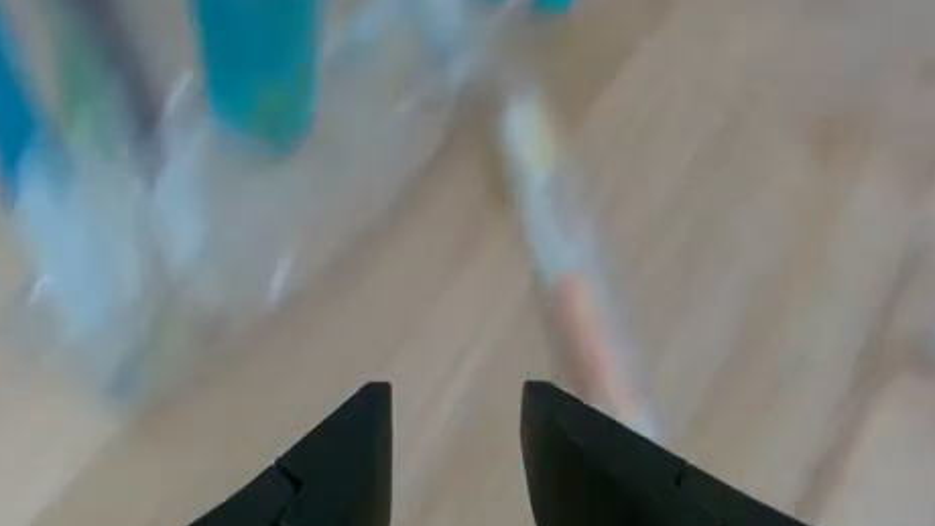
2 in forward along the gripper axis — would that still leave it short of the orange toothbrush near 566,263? yes
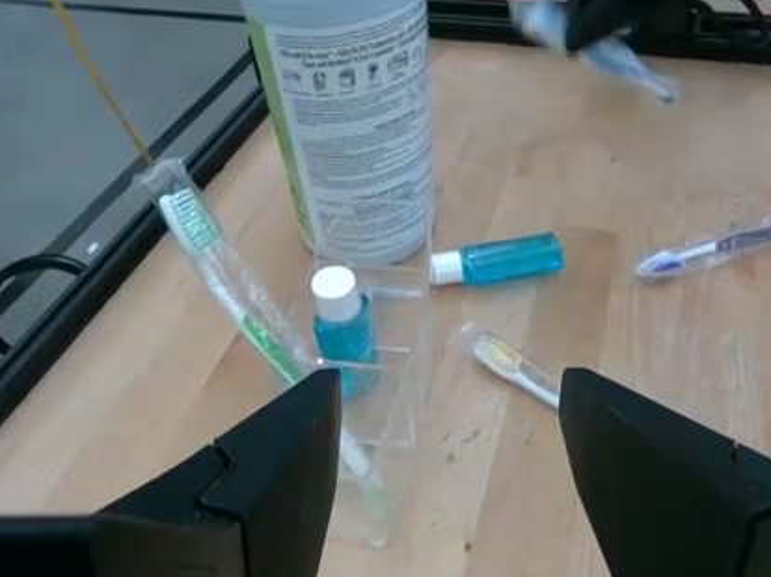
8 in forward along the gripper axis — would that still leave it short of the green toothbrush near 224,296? no
